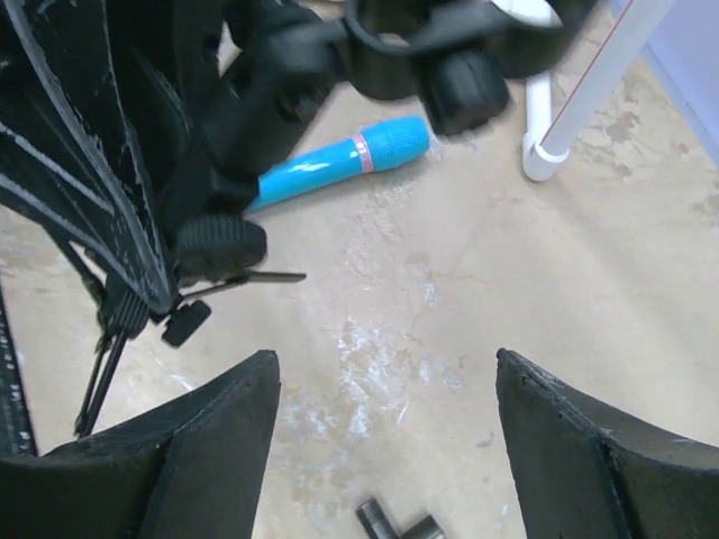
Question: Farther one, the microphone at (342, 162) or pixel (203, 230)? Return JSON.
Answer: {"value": "microphone at (342, 162)"}

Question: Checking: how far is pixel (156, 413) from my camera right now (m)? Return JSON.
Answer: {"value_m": 0.095}

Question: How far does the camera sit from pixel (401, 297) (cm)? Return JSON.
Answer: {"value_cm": 44.6}

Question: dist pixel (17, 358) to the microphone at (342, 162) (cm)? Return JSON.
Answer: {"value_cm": 32.0}

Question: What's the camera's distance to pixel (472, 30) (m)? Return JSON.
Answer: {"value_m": 0.091}

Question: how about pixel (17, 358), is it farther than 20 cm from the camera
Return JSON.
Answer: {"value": true}

